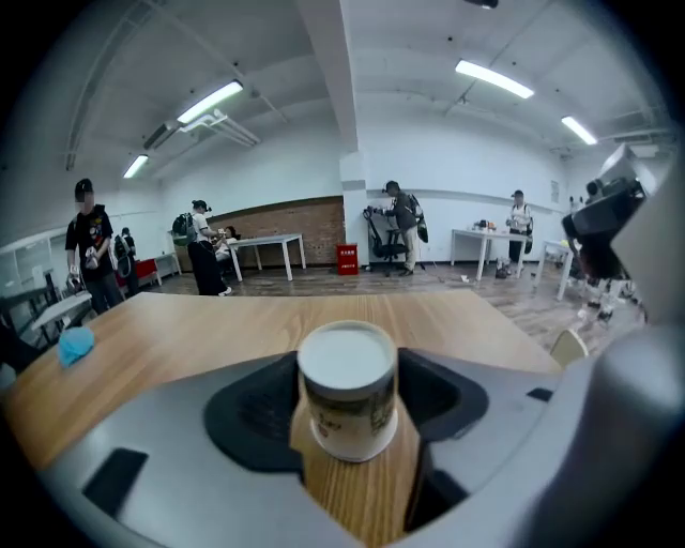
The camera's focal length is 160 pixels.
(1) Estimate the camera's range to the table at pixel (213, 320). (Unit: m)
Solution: 0.295 m
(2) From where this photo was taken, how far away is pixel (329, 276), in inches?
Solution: 111.3 in
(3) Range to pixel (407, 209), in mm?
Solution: 2376 mm
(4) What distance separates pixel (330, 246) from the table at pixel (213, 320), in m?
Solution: 3.048 m
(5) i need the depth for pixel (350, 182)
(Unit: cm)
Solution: 256.7 cm
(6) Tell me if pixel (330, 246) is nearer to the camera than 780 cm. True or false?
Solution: True
